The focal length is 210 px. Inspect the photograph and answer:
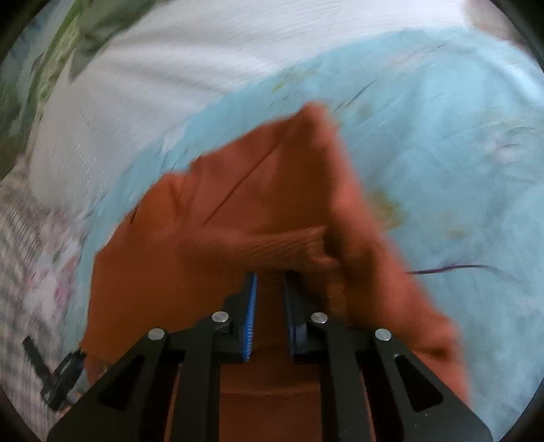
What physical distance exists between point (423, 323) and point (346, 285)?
4.6 centimetres

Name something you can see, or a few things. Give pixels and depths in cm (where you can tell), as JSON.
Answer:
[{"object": "garment", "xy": [238, 211], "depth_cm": 18.9}, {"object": "ribbed hem", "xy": [289, 244]}]

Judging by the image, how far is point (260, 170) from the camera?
0.198 metres

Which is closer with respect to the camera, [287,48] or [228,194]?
[228,194]

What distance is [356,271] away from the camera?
0.096 m

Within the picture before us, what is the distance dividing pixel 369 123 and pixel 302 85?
0.144 meters

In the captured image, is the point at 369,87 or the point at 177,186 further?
the point at 177,186

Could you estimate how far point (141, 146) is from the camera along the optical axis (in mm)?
390

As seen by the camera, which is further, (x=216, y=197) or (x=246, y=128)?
(x=246, y=128)

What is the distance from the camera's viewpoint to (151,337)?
62mm

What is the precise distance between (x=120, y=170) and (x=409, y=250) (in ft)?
1.910

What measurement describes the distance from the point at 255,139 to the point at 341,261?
0.167m

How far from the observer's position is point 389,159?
137mm

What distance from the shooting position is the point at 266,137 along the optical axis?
0.209 m

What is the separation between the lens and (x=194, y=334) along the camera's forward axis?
0.066 metres

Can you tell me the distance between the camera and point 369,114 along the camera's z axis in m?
0.164

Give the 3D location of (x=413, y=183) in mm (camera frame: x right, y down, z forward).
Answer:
(103, -30, 121)

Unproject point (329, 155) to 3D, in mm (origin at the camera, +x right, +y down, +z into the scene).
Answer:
(47, -53, 149)
